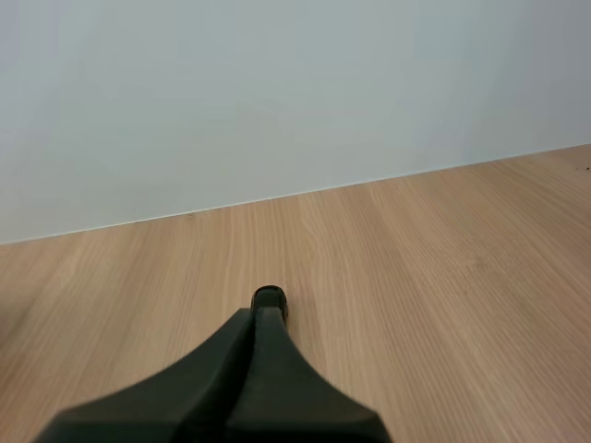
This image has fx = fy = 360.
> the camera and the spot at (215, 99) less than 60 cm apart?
yes
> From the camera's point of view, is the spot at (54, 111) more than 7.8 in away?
yes
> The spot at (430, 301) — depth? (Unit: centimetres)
27.4 cm
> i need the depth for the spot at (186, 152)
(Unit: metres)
0.395 m
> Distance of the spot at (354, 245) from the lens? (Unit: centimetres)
34.1 cm
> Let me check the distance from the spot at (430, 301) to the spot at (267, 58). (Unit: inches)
10.6 in
